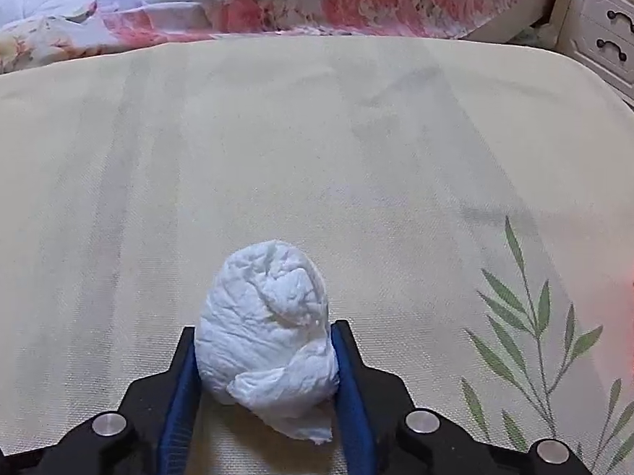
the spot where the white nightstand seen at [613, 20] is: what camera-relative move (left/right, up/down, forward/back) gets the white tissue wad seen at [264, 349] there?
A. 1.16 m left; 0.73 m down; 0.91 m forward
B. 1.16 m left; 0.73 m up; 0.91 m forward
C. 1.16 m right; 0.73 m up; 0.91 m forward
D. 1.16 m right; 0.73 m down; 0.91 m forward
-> C
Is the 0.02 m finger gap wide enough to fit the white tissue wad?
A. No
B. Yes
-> A
